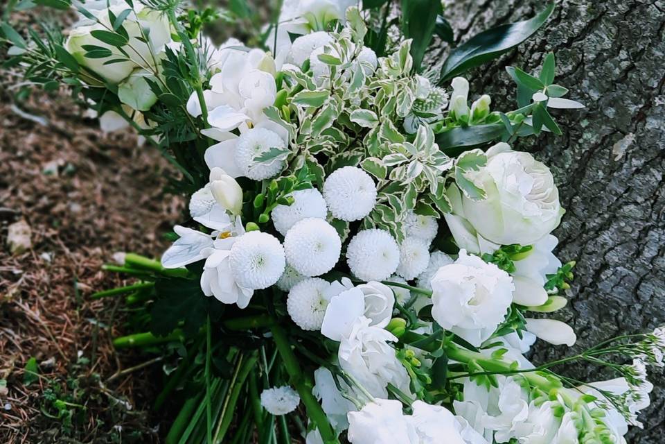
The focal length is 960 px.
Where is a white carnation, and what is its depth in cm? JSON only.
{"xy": [471, 297], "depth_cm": 56.2}
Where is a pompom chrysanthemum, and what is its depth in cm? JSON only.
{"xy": [312, 246], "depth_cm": 57.7}
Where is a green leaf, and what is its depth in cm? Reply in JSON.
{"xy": [492, 44], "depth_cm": 69.2}
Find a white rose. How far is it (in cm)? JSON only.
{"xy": [131, 47], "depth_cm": 65.3}
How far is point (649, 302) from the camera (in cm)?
70.4
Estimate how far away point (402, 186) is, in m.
0.617
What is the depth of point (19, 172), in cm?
92.9
